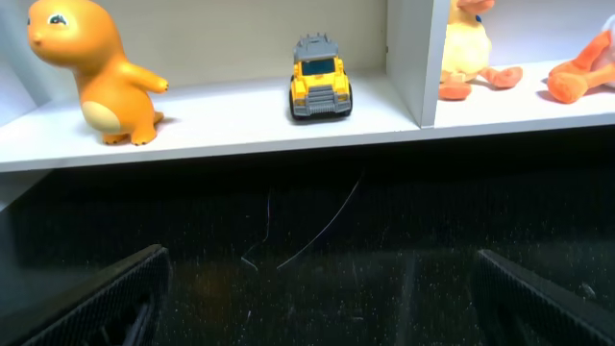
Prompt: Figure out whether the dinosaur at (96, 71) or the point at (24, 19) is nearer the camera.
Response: dinosaur at (96, 71)

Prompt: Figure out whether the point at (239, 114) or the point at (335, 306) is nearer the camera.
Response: point at (335, 306)

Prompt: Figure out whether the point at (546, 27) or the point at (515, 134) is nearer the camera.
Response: point at (546, 27)

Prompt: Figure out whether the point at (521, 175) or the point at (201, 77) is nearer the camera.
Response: point at (521, 175)

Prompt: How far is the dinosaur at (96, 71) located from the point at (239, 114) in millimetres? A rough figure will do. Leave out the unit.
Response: 144

